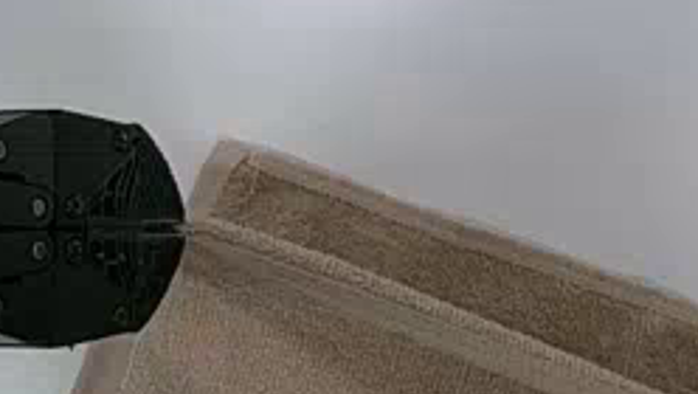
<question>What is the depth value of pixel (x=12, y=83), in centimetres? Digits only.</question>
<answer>29.4</answer>
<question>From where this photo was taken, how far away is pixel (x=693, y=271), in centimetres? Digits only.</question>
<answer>25.2</answer>
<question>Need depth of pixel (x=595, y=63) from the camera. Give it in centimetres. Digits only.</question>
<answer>28.0</answer>
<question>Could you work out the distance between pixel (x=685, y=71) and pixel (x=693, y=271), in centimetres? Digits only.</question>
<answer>9.4</answer>
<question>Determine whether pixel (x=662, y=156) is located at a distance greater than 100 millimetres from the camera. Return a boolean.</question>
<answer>true</answer>
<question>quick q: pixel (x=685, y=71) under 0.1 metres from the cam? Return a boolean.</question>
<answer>false</answer>
